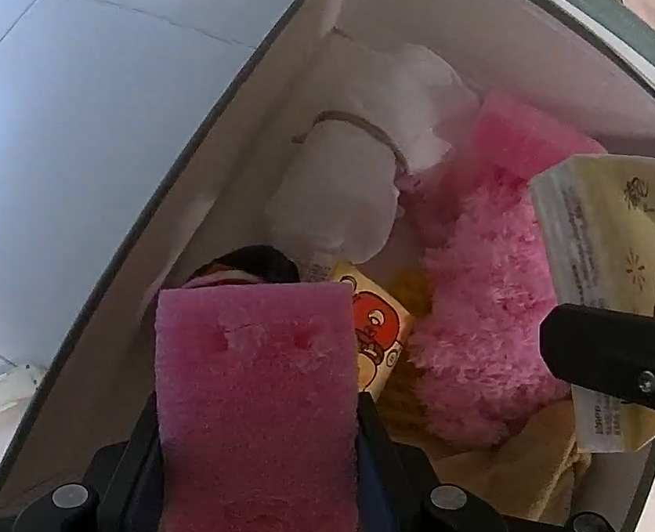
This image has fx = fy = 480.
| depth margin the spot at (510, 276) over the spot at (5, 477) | 3.0 inches |
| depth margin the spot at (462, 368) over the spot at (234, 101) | 1.3 inches |
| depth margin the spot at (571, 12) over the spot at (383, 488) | 10.3 inches |
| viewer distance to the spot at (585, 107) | 9.0 inches |
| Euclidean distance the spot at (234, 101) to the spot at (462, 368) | 5.0 inches |
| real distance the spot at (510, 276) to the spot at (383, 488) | 4.7 inches |
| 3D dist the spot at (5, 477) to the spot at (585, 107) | 11.8 inches |
